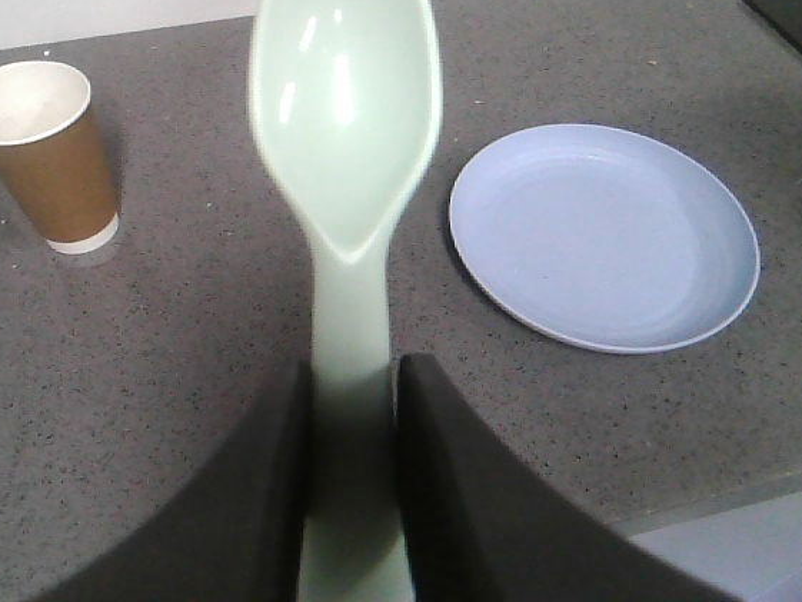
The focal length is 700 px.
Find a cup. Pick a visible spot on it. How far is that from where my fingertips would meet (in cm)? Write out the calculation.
Where the fingertips would meet: pixel (355, 401), depth ≈ 12.0 cm
Cup: pixel (25, 112), depth ≈ 51.9 cm
Ahead = object depth − fingertip depth = 51.9 − 12.0 = 39.9 cm
Right of the fingertips ≈ -24.2 cm
Down from the fingertips ≈ -11.4 cm
Straight-line distance = √(ahead² + right² + down²) = √(39.9² + (-24.2)² + (-11.4)²) = 48.0 cm
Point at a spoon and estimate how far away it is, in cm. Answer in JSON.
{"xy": [345, 83], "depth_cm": 13.8}
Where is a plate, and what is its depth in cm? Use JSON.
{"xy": [592, 230], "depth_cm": 55.7}
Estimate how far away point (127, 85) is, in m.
0.70
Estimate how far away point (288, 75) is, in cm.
13.8
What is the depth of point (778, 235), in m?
0.56
